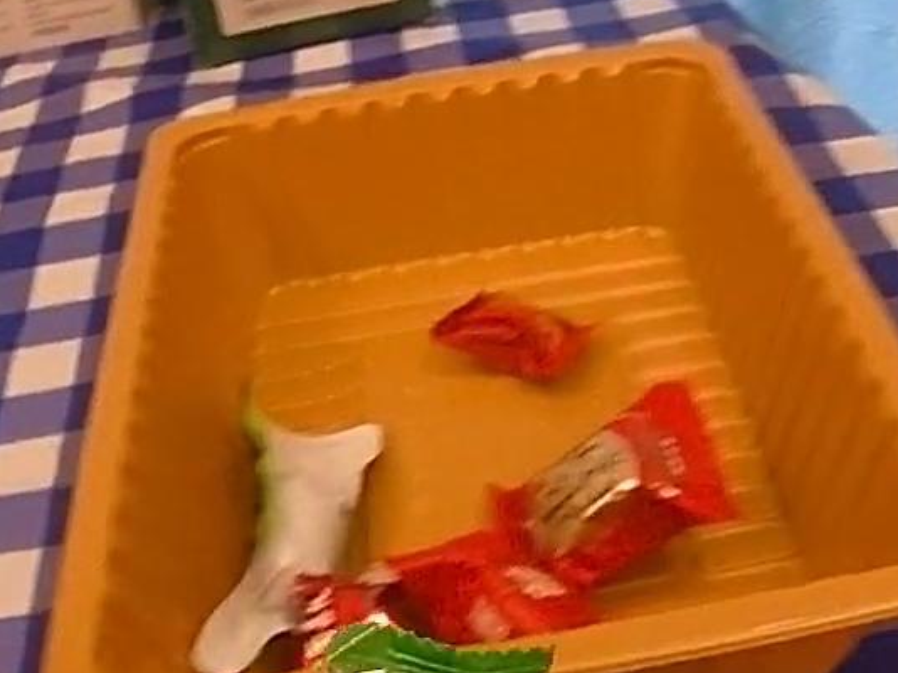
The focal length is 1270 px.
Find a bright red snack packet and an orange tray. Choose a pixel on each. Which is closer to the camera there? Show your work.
Bright red snack packet: at (611, 500), depth ≈ 33.1 cm
Orange tray: at (619, 189), depth ≈ 47.2 cm
Depths: 33.1 < 47.2
Answer: bright red snack packet
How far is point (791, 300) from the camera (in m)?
0.361
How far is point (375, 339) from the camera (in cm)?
45.3
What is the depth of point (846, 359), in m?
0.324
